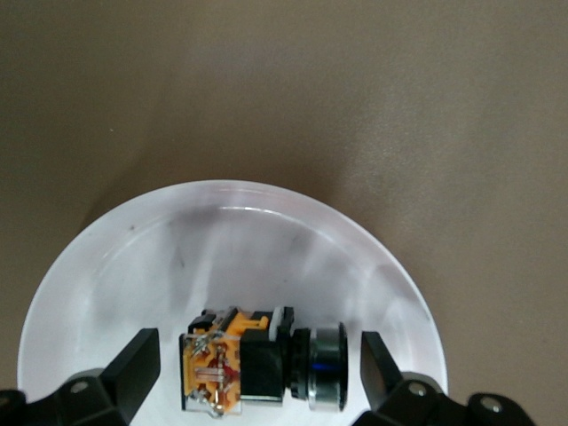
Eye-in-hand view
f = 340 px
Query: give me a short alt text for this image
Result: Gripper jaws on either side of a black and orange electrical part on a white plate.
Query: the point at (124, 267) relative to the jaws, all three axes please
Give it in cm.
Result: 6.3 centimeters to the left, 3.6 centimeters up, 0.3 centimeters back.
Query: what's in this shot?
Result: A wrist-camera style view of two black gripper fingers around what looks like a push-button switch with a clear and orange body, lying on a round white plate on a brownish surface.
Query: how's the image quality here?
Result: dim, a bit soft and grainy
